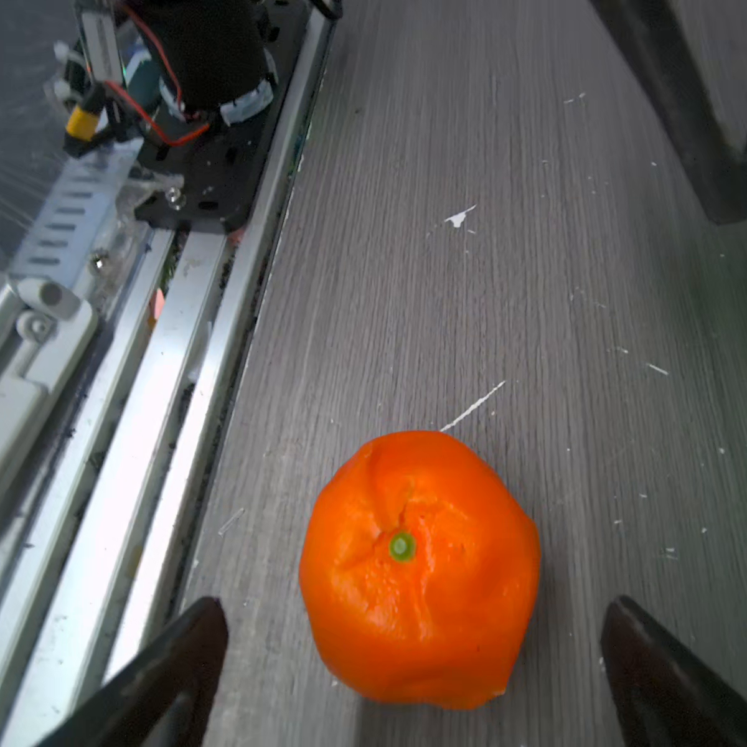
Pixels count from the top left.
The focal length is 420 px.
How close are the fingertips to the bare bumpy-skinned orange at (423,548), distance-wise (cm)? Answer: 1.4
